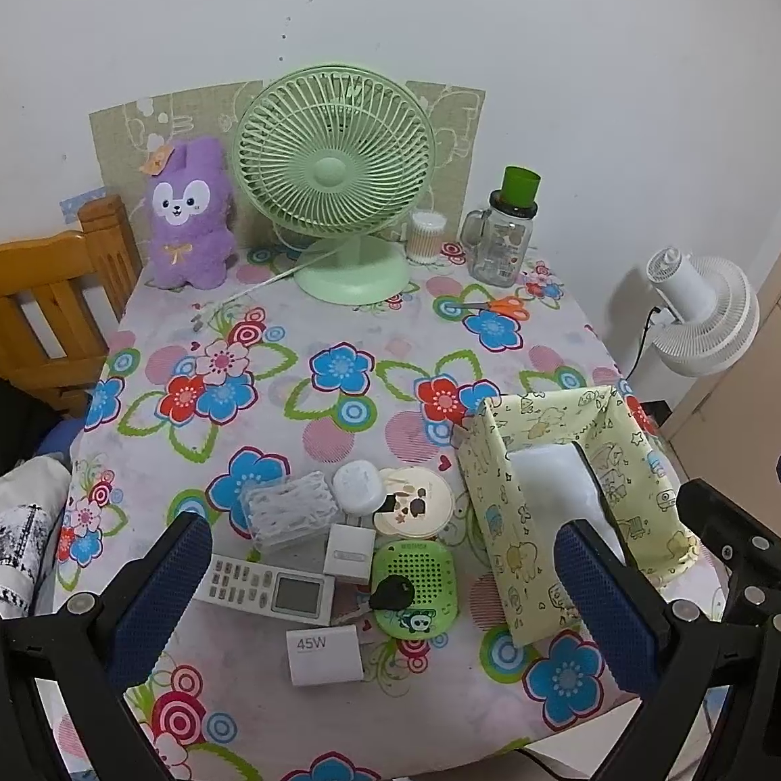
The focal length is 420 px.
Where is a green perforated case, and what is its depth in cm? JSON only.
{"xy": [414, 581], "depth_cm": 33.3}
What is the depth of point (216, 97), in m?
0.44
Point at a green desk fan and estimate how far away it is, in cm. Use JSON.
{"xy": [332, 174], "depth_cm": 37.5}
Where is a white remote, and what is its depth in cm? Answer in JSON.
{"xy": [268, 588], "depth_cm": 30.8}
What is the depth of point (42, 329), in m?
0.64
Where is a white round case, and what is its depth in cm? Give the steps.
Pixel: (357, 486)
Endpoints: (348, 462), (368, 515)
Apparent size = √((368 − 348)² + (515 − 462)²) = 57 px
True size ≈ 5.3 cm
Depth = focal length × true size / apparent size = 420 × 5.3 / 57 = 39.1 cm
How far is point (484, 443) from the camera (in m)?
0.34
